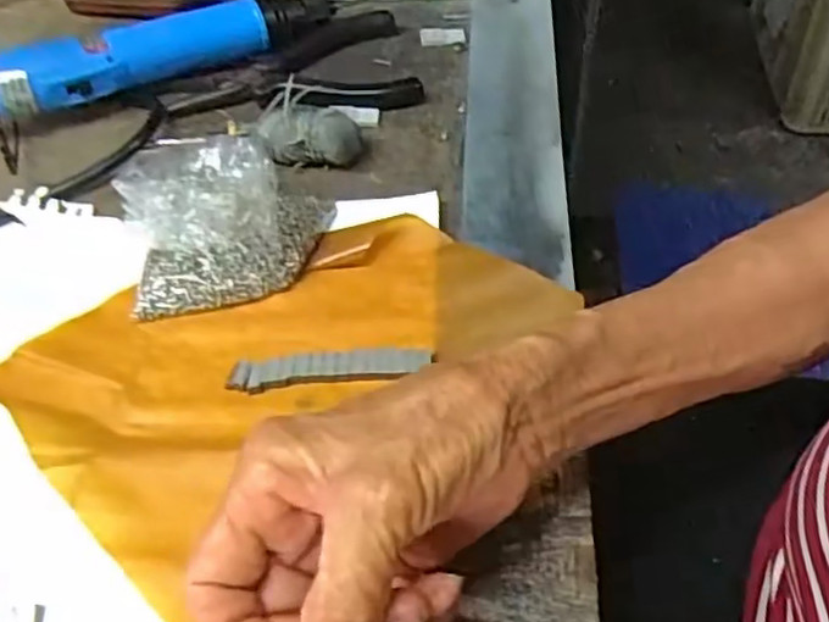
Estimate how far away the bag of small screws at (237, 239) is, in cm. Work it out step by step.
Opposite edges: (142, 236), (333, 206)
Real size ≈ 9.1 cm
Size in the image = sqrt((333 - 142)^2 + (236 - 206)^2) = 193 px
Focal length ≈ 800 px
Depth = focal length * real size / size in the image = 800 * 9.1 / 193 = 37.7 cm
